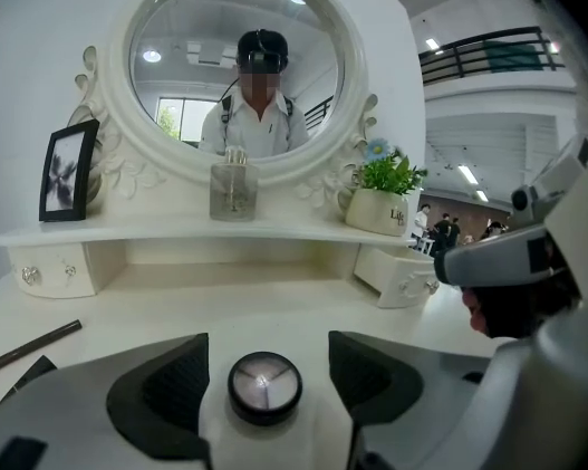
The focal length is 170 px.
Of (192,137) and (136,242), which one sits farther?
(192,137)

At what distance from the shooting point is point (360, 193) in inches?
12.62

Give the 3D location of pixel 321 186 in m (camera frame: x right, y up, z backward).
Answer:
(0.059, 0.100, -0.348)

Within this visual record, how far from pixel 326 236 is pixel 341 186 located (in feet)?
0.590

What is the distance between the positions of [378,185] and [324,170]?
0.111 metres

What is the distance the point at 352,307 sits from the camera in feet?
0.723

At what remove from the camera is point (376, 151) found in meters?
0.221

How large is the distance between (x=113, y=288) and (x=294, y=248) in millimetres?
320

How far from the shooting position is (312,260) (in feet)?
1.207

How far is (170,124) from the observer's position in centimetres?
22.3

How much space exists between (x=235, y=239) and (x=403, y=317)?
29.7cm

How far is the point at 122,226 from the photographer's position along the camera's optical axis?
136 millimetres

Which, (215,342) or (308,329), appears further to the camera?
(308,329)

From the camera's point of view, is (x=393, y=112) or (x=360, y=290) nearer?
(x=360, y=290)

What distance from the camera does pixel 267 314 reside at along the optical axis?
0.594 ft

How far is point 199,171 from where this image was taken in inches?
9.06

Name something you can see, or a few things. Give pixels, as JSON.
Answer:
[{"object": "little round black-rimmed pot", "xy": [264, 387]}]

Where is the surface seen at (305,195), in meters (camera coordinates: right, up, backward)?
(0.023, 0.078, -0.337)
